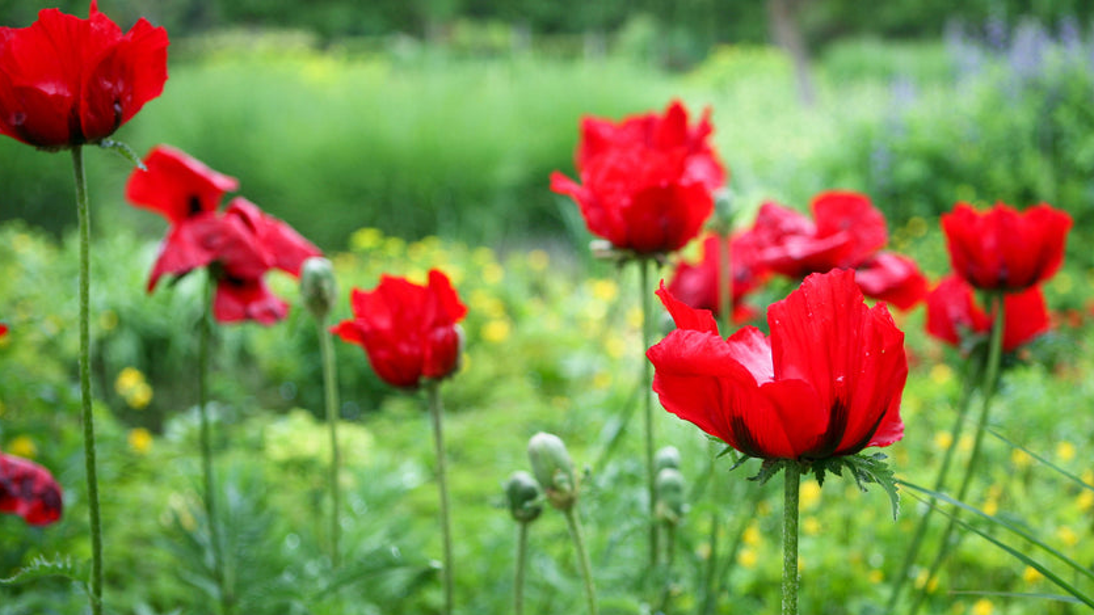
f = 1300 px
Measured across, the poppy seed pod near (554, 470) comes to 0.02 m.
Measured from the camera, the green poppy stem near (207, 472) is 0.95 m away.
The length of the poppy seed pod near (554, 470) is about 0.04 m.
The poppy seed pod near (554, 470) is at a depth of 0.71 m.
